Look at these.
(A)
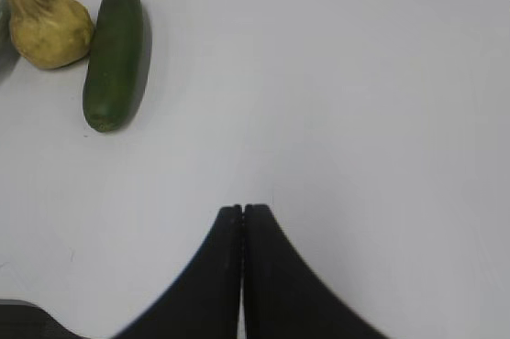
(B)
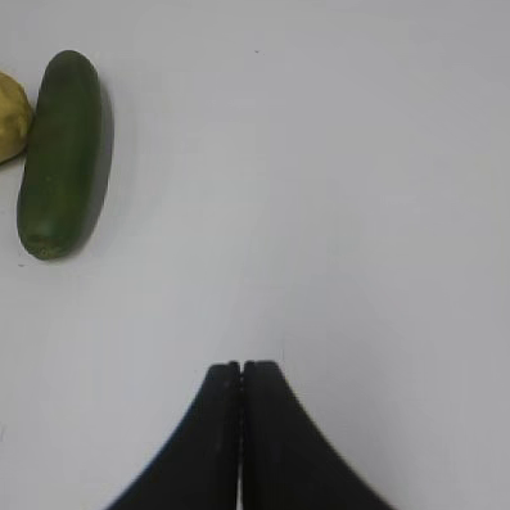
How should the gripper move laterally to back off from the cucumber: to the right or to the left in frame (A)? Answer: Right
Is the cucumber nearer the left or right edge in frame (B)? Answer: Left
